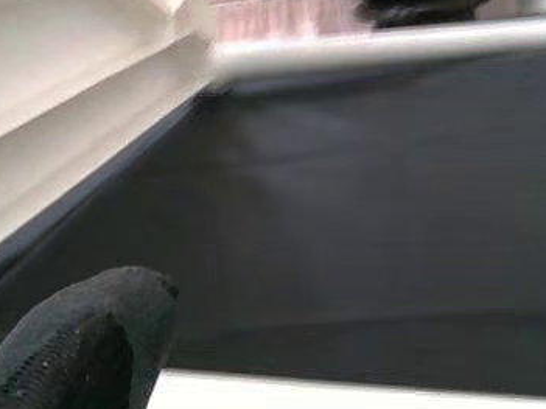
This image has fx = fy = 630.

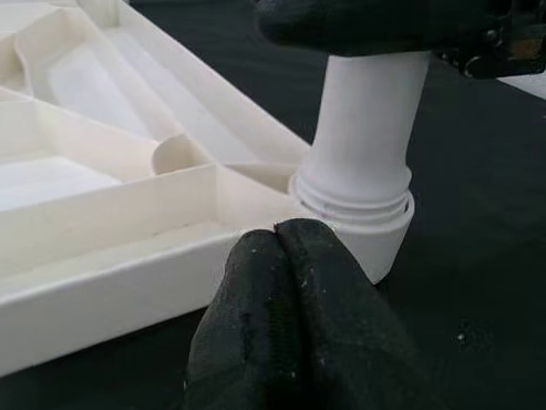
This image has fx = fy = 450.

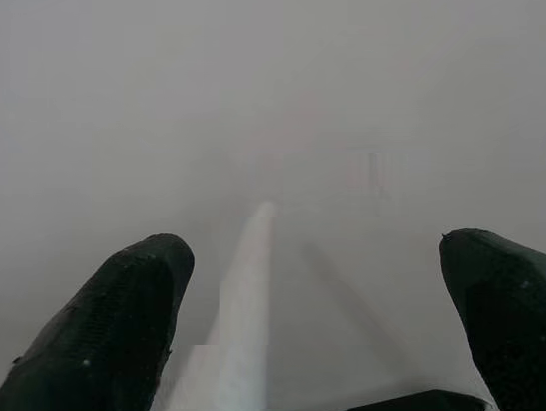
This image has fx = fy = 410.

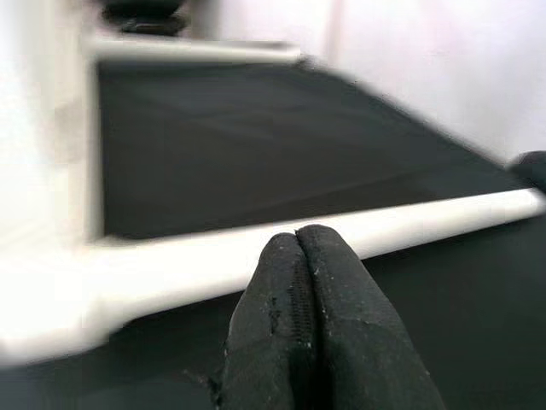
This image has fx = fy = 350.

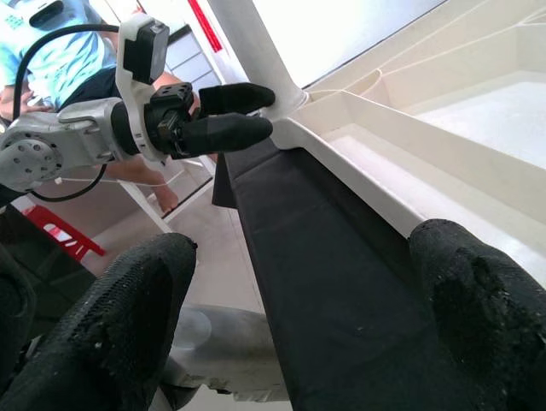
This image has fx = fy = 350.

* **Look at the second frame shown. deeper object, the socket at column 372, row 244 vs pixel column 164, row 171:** pixel column 164, row 171
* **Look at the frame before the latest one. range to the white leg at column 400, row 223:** 11.3 inches
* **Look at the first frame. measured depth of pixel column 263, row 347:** 10.9 inches
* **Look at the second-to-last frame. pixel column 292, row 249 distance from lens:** 3.2 inches
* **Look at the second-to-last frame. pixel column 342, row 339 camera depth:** 2.3 inches
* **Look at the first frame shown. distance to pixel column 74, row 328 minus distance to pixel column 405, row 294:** -8.6 inches
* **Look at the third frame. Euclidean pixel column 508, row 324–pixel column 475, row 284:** 0.5 inches
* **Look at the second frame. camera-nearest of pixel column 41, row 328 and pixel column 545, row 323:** pixel column 41, row 328
